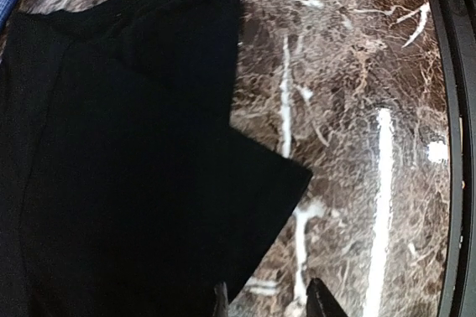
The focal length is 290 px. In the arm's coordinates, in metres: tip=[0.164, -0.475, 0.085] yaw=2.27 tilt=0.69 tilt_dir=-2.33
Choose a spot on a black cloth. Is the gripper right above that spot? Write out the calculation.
Black cloth: at (138, 205)
Going straight down, the gripper lands at: (279, 260)
Error right in the picture ≈ -0.088 m
Error up in the picture ≈ 0.034 m
Picture right, in the arm's axes = (cos(yaw), sin(yaw)) = (cos(2.27), sin(2.27)) = (-0.644, 0.765)
Picture up, in the arm's axes = (-sin(yaw), cos(yaw)) = (-0.765, -0.644)
Move = error right × picture right + error up × picture up = -0.088 × (-0.644, 0.765) + 0.034 × (-0.765, -0.644) = (0.031, -0.089) m
Goal = tip + move = (0.164, -0.475) + (0.031, -0.089) = (0.195, -0.564) m
Length of the move = √(0.031² + (-0.089)²) = 0.094 m
Lined up (within 0.02 m)? 0.094 ≥ 0.02, so no
